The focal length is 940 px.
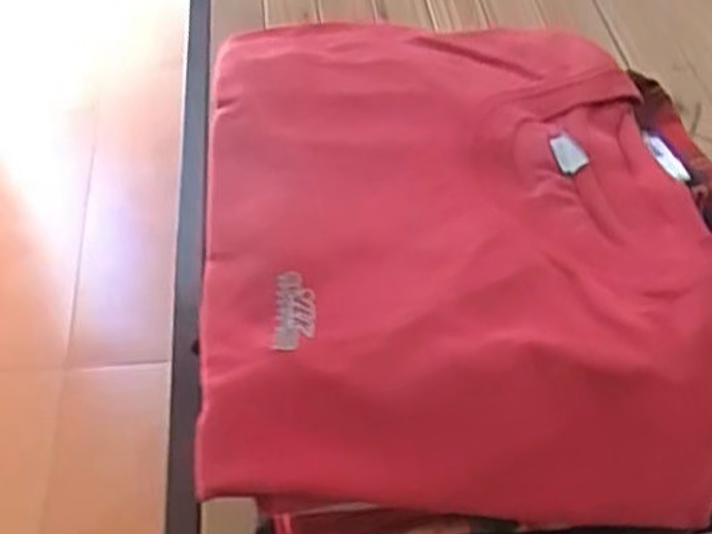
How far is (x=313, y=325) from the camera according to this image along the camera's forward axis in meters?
0.384

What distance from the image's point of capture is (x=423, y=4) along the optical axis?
1.103 meters

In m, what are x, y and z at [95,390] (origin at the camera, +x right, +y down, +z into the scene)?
(-0.286, 0.135, 1.015)

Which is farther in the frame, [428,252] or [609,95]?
[609,95]

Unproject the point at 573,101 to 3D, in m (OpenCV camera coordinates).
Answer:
(0.120, -0.092, 0.526)

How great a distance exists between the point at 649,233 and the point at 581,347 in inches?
3.44

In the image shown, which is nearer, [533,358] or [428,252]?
[533,358]

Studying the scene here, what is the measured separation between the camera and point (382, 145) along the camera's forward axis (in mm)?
500

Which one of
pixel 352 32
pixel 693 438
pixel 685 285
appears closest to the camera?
pixel 693 438

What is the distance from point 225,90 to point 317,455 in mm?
252

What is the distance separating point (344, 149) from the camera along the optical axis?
1.625 feet

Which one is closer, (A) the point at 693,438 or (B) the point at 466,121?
(A) the point at 693,438

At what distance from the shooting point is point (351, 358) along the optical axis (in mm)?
375

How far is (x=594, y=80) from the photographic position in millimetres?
539

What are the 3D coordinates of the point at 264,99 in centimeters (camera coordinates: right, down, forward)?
(-5.0, -9.1, 50.8)

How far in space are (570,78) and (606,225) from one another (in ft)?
0.439

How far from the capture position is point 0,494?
3.268 feet

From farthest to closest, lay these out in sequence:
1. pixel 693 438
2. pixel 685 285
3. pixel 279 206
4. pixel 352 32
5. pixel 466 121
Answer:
pixel 352 32
pixel 466 121
pixel 279 206
pixel 685 285
pixel 693 438

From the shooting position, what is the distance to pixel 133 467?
970 mm

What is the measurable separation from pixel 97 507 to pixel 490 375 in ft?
2.371

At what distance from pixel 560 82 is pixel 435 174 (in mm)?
114

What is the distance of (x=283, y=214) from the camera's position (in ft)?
1.439

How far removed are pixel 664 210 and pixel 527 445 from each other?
0.151 m
